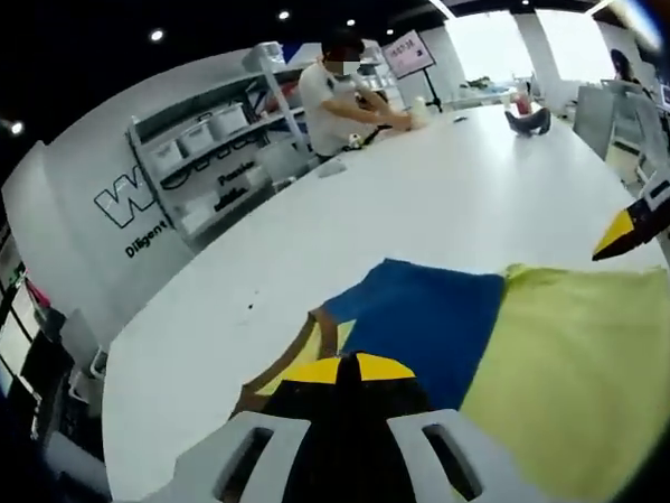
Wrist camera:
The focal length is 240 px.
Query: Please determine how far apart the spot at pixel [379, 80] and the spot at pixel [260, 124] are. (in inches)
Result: Approximately 114.1 inches
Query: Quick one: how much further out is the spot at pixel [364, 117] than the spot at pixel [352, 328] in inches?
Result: Approximately 34.9 inches
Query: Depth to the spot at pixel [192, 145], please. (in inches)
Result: Approximately 65.0 inches
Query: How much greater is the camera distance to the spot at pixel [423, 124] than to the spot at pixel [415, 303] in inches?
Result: Approximately 35.4 inches
